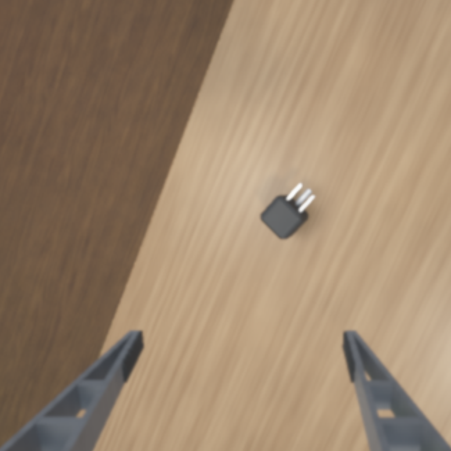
Should the end effector go left or right so it's aligned with the charger?
1. left
2. right
2.
Starting from the current fingertip position, how should the arm move in the gripper frame to reach the point at (240,342)?
1. left by 20 mm, then down by 136 mm, then forward by 171 mm
2. left by 20 mm, then up by 136 mm, then forward by 171 mm
1.
The charger — how far ahead of the fingertips along the approach axis?
1. 252 mm
2. 159 mm
3. 100 mm
2.
